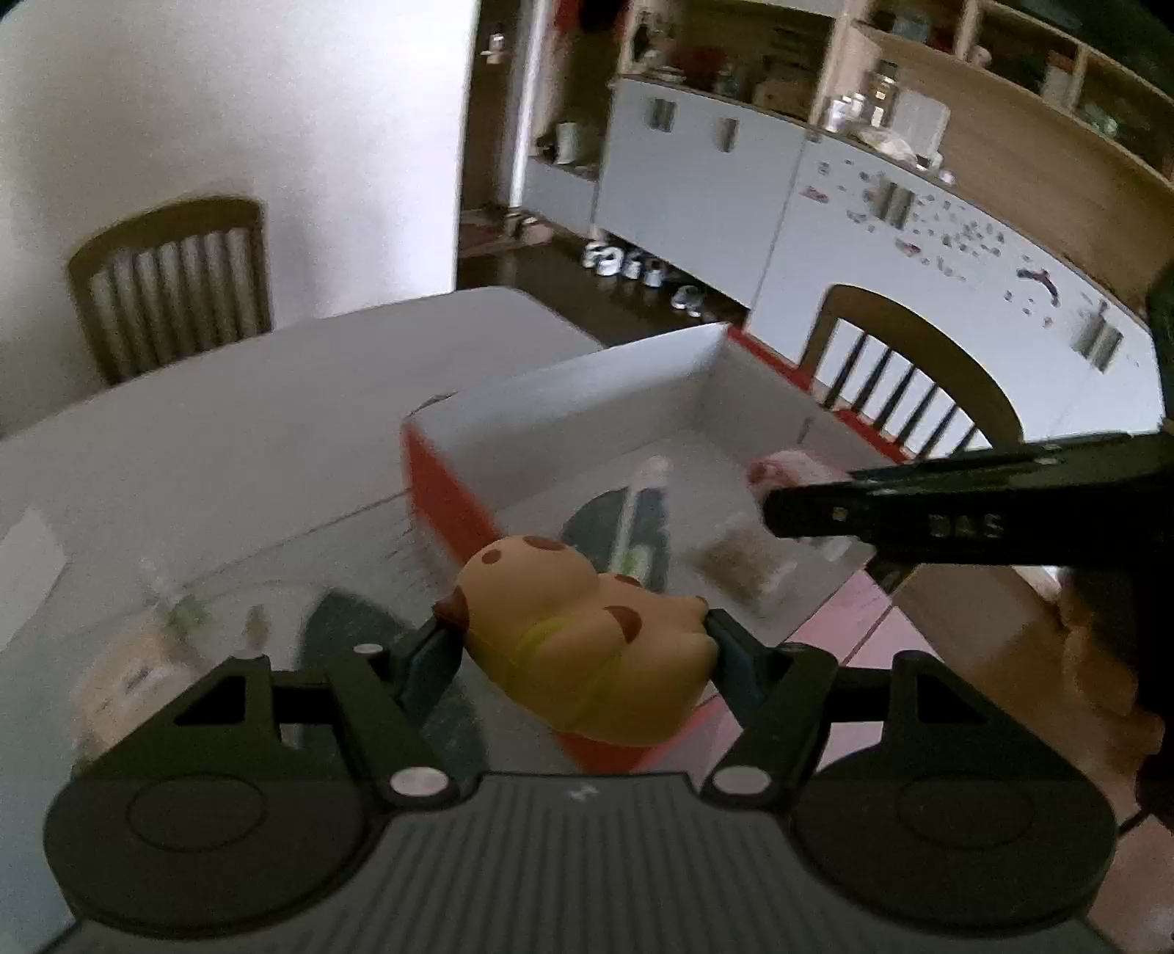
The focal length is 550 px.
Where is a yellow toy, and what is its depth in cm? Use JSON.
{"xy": [609, 660], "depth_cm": 12.3}
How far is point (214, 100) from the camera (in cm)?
68.6
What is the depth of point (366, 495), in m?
0.39
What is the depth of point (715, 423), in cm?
48.0
